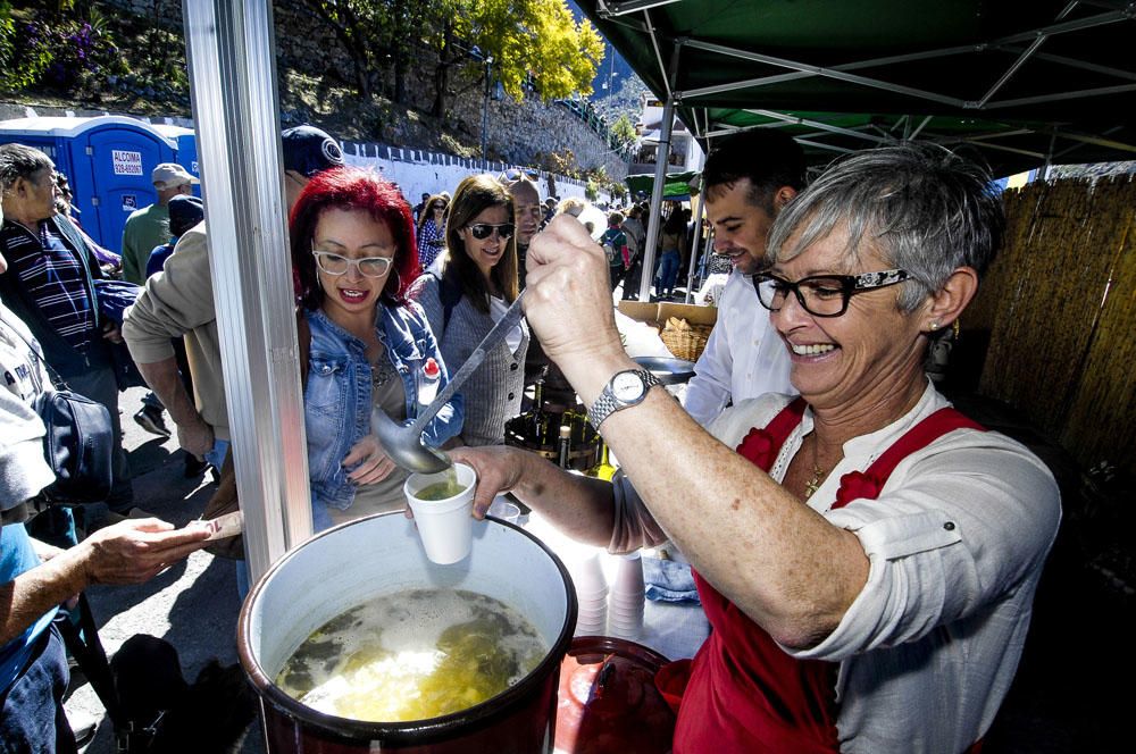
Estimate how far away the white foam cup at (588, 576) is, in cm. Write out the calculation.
Edge pixels: (592, 553), (592, 598)
Physical span: about 12.2 cm
Span in the image = 598 - 553 = 45 px
Focal length: about 560 px
Distance from the camera = focal length * physical span / span in the image = 560 * 12.2 / 45 = 151.8 cm
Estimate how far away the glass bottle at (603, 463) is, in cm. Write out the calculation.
Edge pixels: (601, 437), (591, 475)
Physical span: about 20.2 cm
Span in the image = sqrt((601 - 591)^2 + (475 - 437)^2) = 39 px
Distance from the camera = focal length * physical span / span in the image = 560 * 20.2 / 39 = 290.1 cm
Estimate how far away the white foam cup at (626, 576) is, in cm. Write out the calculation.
Edge pixels: (628, 554), (628, 597)
Physical span: about 12.0 cm
Span in the image = 597 - 554 = 43 px
Distance from the camera = focal length * physical span / span in the image = 560 * 12.0 / 43 = 156.3 cm
